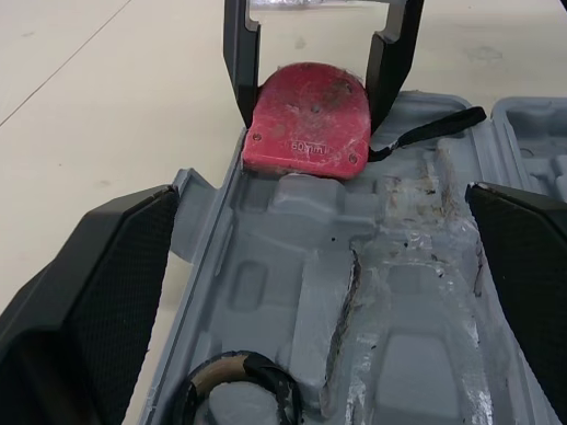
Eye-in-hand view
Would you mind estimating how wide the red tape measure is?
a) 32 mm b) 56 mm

b

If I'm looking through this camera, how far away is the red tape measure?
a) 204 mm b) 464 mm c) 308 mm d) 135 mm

a

